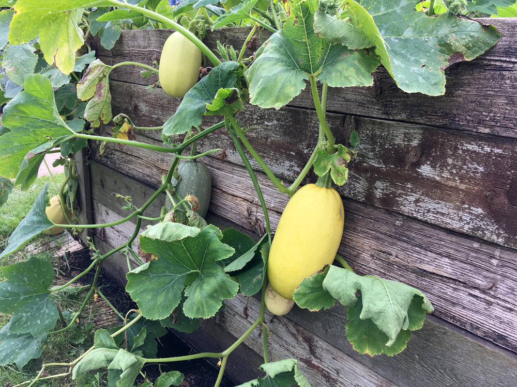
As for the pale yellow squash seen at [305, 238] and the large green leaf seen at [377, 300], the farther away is the pale yellow squash.
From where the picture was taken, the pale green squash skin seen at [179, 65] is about 1166mm away.
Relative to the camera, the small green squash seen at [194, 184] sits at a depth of 1247mm.
